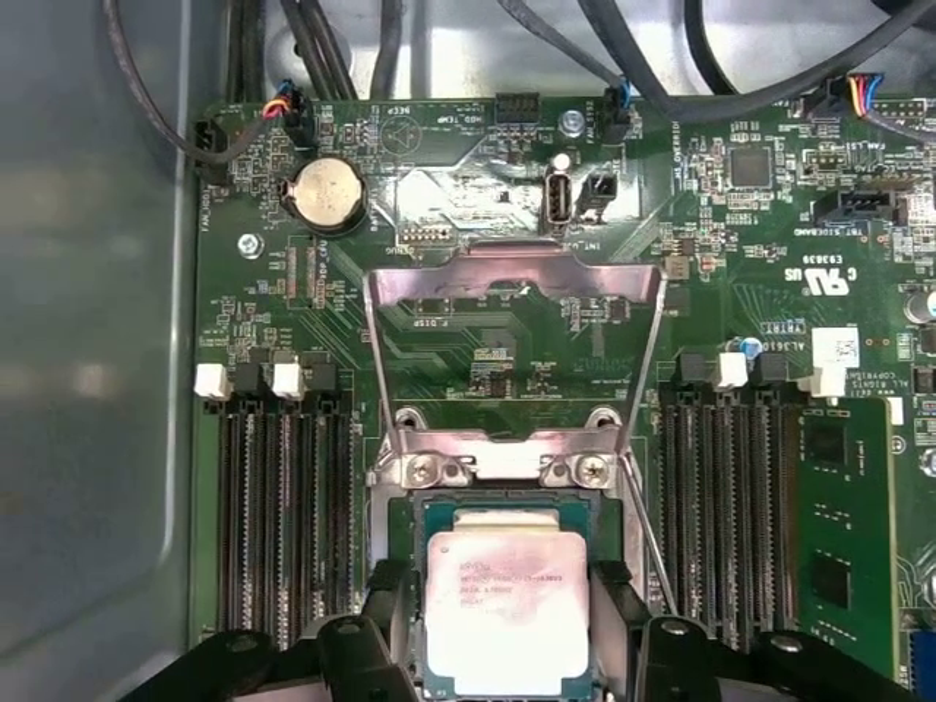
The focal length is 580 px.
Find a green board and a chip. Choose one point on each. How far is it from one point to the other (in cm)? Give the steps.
Green board: pixel (712, 204), depth ~ 16.8 cm
Chip: pixel (749, 160), depth ~ 16.8 cm
Difference across the image ~ 1.7 cm
Depth difference = 16.8 - 16.8 = 0.0 cm
Total distance = sqrt(difference across the image**2 + depth difference**2) = sqrt(1.7**2 + 0.0**2) = 1.7 cm
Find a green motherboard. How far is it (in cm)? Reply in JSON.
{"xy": [784, 220], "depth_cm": 16.7}
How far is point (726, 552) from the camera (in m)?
0.158
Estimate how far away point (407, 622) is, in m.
0.146
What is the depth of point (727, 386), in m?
0.148
